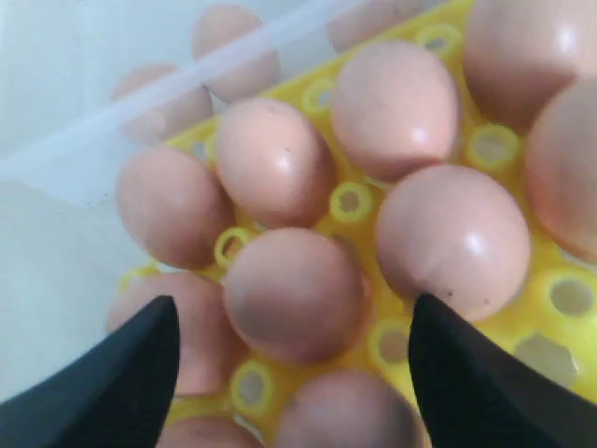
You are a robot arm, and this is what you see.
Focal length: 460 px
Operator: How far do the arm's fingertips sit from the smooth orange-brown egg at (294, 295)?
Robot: 1.0 centimetres.
